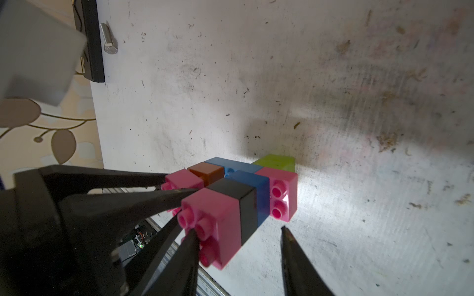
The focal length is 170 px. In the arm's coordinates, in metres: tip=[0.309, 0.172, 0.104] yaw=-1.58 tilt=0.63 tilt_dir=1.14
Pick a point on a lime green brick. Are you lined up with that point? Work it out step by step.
Lime green brick: at (275, 163)
Spot straight below the gripper: (274, 200)
Gap right in the picture ~ -0.016 m
Gap up in the picture ~ 0.016 m
Picture right, in the arm's axes = (cos(yaw), sin(yaw)) = (cos(-1.58), sin(-1.58)) = (-0.009, -1.000)
Picture up, in the arm's axes = (-sin(yaw), cos(yaw)) = (1.000, -0.009)
Move = gap right * picture right + gap up * picture up = -0.016 * (-0.009, -1.000) + 0.016 * (1.000, -0.009) = (0.016, 0.016) m
Target = tip + move = (0.309, 0.172) + (0.016, 0.016) = (0.325, 0.188) m
Distance to move = sqrt(0.016**2 + 0.016**2) = 0.023 m
Lined up (within 0.02 m)? 0.023 >= 0.02, so no
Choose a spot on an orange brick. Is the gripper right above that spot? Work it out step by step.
Orange brick: at (205, 170)
Spot straight below the gripper: (274, 200)
Gap right in the picture ~ -0.069 m
Gap up in the picture ~ 0.012 m
Picture right, in the arm's axes = (cos(yaw), sin(yaw)) = (cos(-1.58), sin(-1.58)) = (-0.009, -1.000)
Picture up, in the arm's axes = (-sin(yaw), cos(yaw)) = (1.000, -0.009)
Move = gap right * picture right + gap up * picture up = -0.069 * (-0.009, -1.000) + 0.012 * (1.000, -0.009) = (0.013, 0.069) m
Target = tip + move = (0.309, 0.172) + (0.013, 0.069) = (0.322, 0.241) m
Distance to move = sqrt(0.013**2 + 0.069**2) = 0.070 m
Lined up (within 0.02 m)? 0.070 >= 0.02, so no
